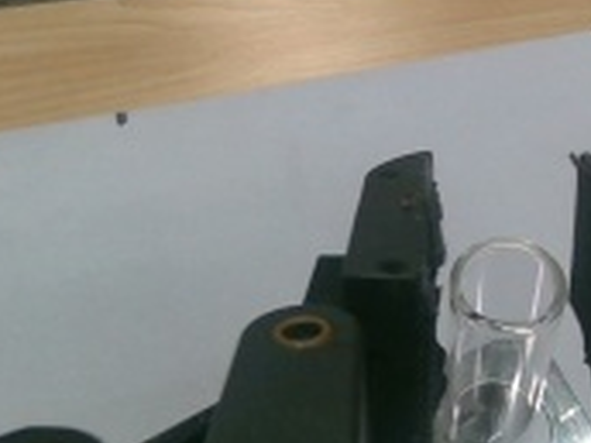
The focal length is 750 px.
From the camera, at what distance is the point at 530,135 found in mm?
269

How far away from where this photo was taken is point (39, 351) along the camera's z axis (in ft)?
0.715

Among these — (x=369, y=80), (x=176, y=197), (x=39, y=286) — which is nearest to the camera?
(x=39, y=286)

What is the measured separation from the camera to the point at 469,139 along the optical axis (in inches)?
10.55

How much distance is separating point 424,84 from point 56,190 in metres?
0.137

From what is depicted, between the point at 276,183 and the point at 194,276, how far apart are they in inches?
1.73

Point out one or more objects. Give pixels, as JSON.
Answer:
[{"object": "clear glass tube", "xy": [503, 310]}]

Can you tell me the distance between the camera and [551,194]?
0.250 metres

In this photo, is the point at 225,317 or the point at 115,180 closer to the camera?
the point at 225,317

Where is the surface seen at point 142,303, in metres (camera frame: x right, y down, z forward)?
(-0.043, 0.024, 0.226)

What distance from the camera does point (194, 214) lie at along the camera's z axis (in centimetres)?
24.7

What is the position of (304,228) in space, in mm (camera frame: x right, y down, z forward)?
(4, 2, 243)

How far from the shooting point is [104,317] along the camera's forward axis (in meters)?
0.224

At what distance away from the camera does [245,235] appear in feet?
0.795

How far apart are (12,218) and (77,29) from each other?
0.125m

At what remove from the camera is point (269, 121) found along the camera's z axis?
0.275 metres

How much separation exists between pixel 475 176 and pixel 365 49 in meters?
0.101

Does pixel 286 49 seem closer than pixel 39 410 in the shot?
No
